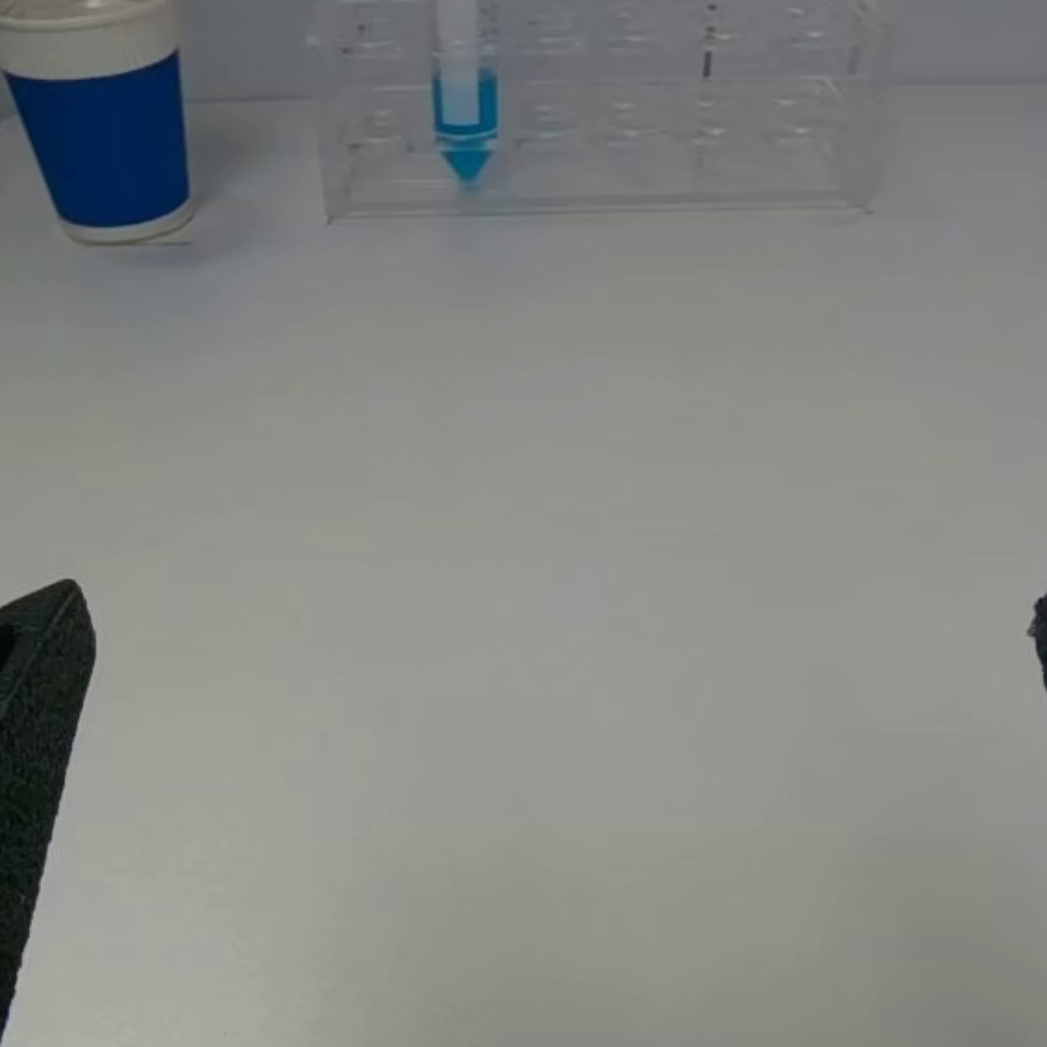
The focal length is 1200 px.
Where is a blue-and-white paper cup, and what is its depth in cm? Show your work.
Position in the image: (84, 126)
Edges: (22, 119), (182, 107)
Size in the image = √((182 − 22)² + (119 − 107)²) = 160 px
Real size ≈ 6.7 cm
Depth = focal length × real size ÷ size in the image = 1200 × 6.7 ÷ 160 = 50.2 cm
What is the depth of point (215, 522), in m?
0.370
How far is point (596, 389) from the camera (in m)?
0.422
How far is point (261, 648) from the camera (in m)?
0.324
